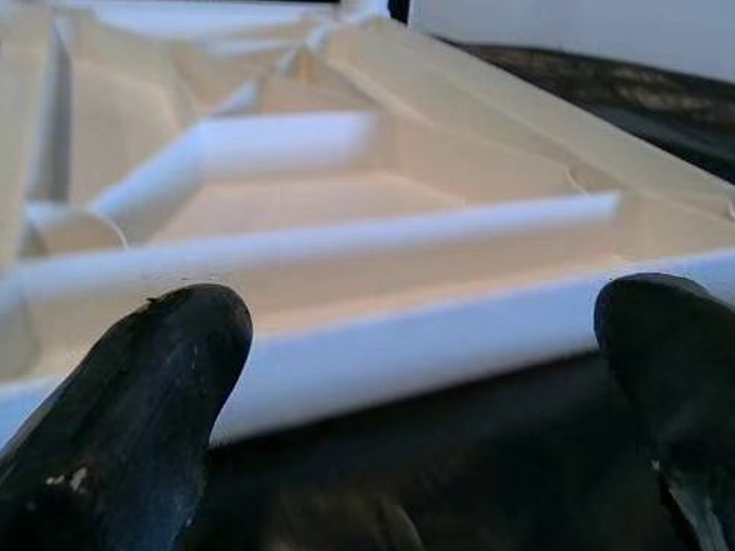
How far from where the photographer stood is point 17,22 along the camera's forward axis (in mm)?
428

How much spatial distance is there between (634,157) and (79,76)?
33.9 cm

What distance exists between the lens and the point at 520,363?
0.201 m

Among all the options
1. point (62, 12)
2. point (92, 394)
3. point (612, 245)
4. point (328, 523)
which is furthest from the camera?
point (62, 12)

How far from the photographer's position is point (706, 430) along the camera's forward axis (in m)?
0.073

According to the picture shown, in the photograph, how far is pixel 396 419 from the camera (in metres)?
0.179

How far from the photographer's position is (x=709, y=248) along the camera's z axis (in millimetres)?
245

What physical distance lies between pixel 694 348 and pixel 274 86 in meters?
0.355

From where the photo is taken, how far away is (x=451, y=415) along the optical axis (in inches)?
7.12

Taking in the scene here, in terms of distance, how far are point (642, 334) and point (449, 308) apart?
0.089 m

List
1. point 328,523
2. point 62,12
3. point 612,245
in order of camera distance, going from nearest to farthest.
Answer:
point 328,523, point 612,245, point 62,12

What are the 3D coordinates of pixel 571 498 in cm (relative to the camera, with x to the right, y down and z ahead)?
(5.4, 5.9, 16.0)

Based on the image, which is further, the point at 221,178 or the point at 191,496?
the point at 221,178

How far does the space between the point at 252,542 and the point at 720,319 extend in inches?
4.52

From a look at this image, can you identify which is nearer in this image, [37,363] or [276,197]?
[37,363]

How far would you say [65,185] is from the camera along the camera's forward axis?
248mm

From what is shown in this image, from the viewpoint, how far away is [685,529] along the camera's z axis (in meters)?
0.084

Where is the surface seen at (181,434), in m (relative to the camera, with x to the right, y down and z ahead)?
(-0.023, 0.020, 0.074)

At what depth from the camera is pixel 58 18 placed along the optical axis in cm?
44.6

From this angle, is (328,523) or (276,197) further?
(276,197)

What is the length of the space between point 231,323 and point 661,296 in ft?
0.210

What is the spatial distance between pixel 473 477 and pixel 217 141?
19.7cm

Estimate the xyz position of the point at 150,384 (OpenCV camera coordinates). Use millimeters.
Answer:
(-25, 12, 69)
